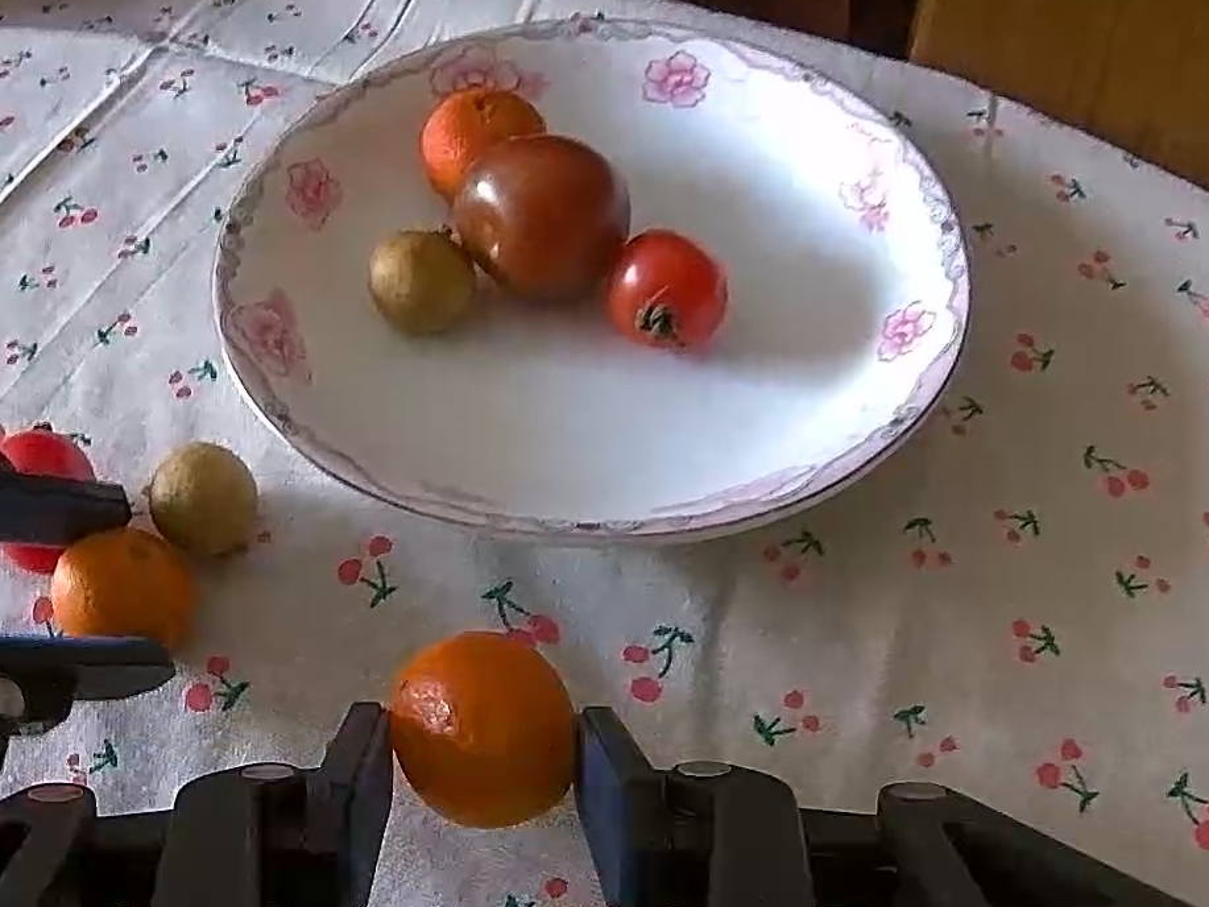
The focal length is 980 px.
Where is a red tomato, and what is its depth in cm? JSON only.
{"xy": [665, 278], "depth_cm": 21.5}
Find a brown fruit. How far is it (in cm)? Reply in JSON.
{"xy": [539, 207], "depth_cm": 21.9}
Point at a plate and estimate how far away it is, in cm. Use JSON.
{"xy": [525, 422], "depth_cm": 22.4}
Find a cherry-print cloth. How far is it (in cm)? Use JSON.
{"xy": [1118, 600], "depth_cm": 18.8}
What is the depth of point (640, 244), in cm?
22.0
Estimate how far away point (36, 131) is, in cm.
31.7
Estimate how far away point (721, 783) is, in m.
0.102
